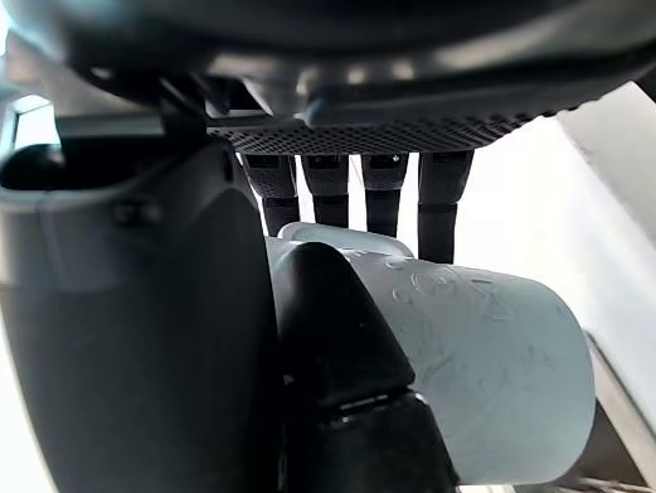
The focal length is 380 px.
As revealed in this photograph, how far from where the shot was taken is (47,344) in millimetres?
41

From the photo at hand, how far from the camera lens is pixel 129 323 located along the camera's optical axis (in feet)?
0.137

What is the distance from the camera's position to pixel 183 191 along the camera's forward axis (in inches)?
1.78

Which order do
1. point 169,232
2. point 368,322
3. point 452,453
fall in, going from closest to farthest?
point 169,232, point 368,322, point 452,453

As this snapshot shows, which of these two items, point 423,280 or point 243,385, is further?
point 423,280

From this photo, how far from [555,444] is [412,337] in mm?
49

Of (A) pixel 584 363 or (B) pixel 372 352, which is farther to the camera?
(A) pixel 584 363

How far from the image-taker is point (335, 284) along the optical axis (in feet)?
0.225

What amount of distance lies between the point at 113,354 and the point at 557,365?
3.88 inches

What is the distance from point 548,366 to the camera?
9.4 centimetres

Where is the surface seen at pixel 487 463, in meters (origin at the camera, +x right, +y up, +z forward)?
(0.038, -0.052, 0.089)

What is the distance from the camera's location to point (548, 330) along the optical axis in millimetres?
98

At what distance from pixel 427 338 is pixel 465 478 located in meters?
0.036

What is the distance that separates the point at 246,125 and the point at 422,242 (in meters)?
0.077

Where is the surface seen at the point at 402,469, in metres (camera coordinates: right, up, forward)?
(0.010, -0.030, 0.050)

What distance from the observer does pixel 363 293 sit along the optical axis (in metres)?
0.068

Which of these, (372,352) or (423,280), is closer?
(372,352)

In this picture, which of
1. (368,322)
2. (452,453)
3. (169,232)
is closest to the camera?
(169,232)

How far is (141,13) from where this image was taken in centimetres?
4.4

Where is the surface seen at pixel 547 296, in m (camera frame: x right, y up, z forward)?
(0.062, -0.014, 0.105)

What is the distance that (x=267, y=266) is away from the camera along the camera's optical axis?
0.062 m

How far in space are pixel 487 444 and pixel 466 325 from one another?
0.028m
